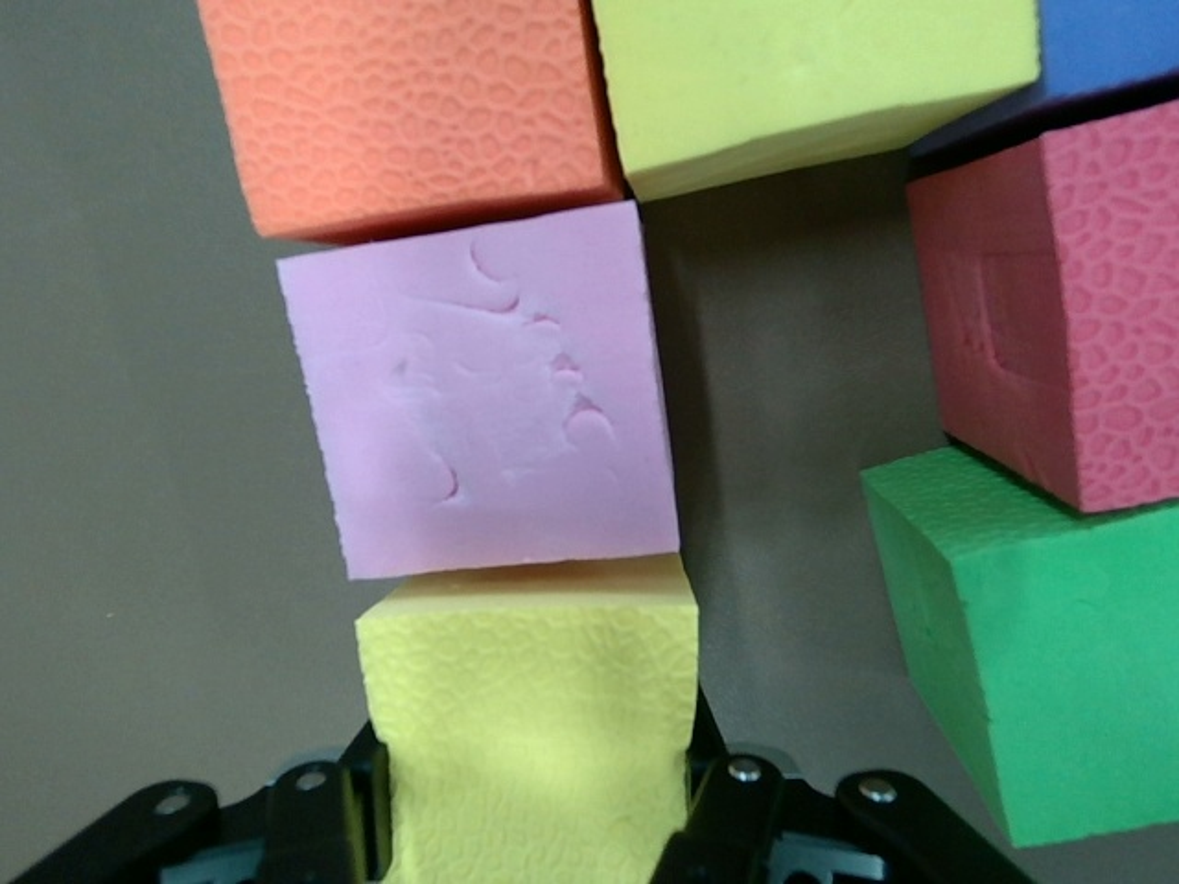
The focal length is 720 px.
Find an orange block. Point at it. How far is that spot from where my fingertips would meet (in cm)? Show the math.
Where the fingertips would meet: at (547, 704), depth ≈ 16.4 cm
Orange block: at (387, 118), depth ≈ 11.2 cm
Forward = object depth - fingertip depth = 11.2 - 16.4 = -5.2 cm
Right of the fingertips ≈ -2.2 cm
Down from the fingertips ≈ -11.2 cm
Straight-line distance = √(forward² + right² + down²) = √((-5.2)² + (-2.2)² + (-11.2)²) = 12.5 cm
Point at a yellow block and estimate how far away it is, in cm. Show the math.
Position in the image: (730, 91)
Edges: (610, 100), (990, 100)
Size in the image = 990 - 610 = 380 px
Physical size ≈ 6.0 cm
Depth = focal length × physical size / size in the image = 720 × 6.0 / 380 = 11.4 cm
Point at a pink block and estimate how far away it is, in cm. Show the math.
Position in the image: (481, 367)
Edges: (318, 427), (658, 375)
Size in the image = √((658 - 318)² + (427 - 375)²) = 344 px
Physical size ≈ 6.1 cm
Depth = focal length × physical size / size in the image = 720 × 6.1 / 344 = 12.8 cm
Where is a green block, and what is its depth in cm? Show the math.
Position in the image: (1038, 608)
Edges: (1018, 480), (1084, 835)
Size in the image = √((1084 - 1018)² + (835 - 480)²) = 361 px
Physical size ≈ 6.6 cm
Depth = focal length × physical size / size in the image = 720 × 6.6 / 361 = 13.2 cm
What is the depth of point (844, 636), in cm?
19.2
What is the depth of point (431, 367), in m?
0.123
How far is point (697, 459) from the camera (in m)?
0.184
